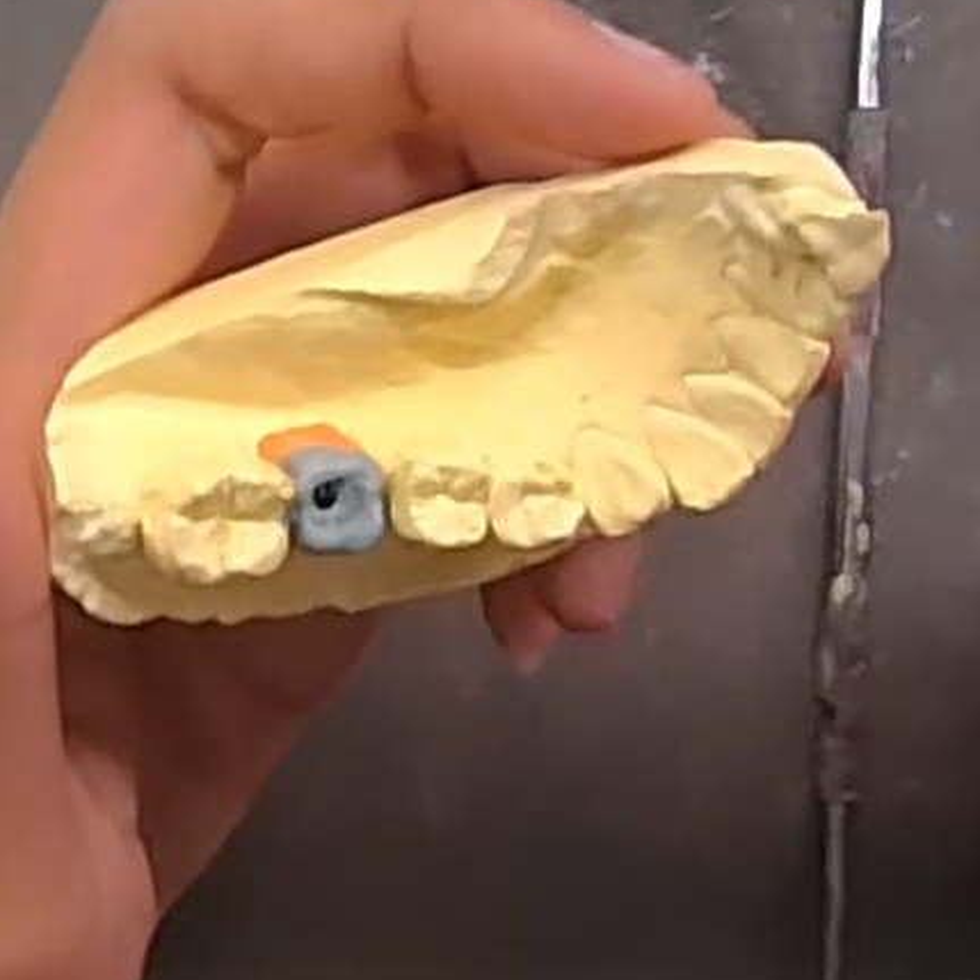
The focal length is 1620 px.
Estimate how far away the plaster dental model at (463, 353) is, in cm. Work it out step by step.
Opposite edges: (51, 530), (886, 254)
Actual span ≈ 6.7 cm
Span in the image = √((886 − 51)² + (530 − 254)²) = 879 px
Depth = focal length × actual span ÷ span in the image = 1620 × 6.7 ÷ 879 = 12.3 cm
